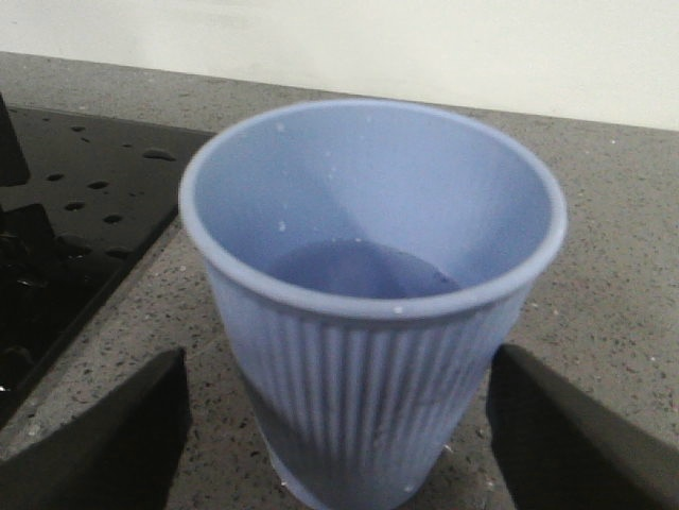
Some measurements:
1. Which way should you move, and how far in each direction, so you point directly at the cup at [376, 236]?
right: 1.0 cm, then up: 1.8 cm
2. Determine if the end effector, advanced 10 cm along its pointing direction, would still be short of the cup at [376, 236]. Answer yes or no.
no
